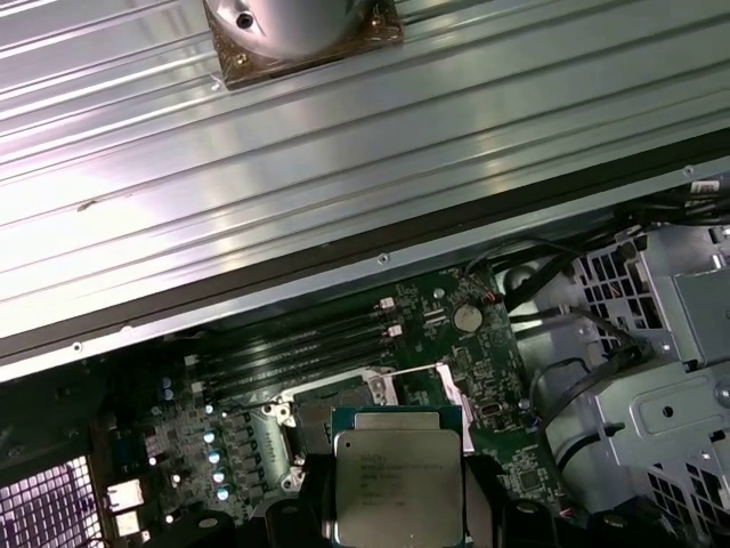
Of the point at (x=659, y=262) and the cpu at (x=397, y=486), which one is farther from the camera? point at (x=659, y=262)
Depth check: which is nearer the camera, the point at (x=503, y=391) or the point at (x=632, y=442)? point at (x=632, y=442)
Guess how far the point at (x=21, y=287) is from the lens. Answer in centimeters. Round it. 39
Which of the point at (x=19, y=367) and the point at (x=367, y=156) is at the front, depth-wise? point at (x=19, y=367)
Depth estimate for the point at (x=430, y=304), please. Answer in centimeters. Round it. 34
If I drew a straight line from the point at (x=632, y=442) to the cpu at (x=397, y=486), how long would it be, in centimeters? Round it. 17
